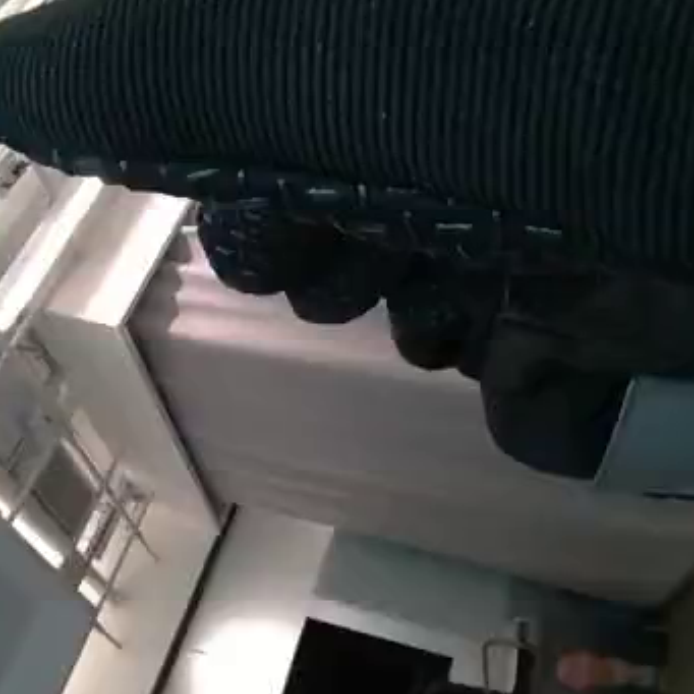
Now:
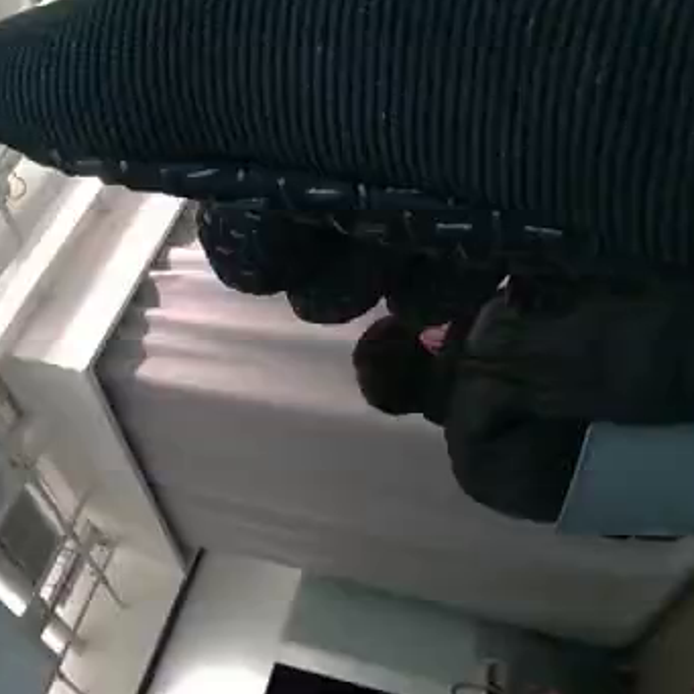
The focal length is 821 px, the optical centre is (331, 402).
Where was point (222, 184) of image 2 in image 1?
on the gripper
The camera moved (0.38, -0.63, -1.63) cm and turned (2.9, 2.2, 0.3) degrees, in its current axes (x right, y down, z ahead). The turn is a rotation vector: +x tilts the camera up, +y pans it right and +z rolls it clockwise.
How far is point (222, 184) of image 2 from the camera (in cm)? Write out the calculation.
Same point in image 1: it moves with the camera, so can't triangulate
Depth: about 7.1 cm
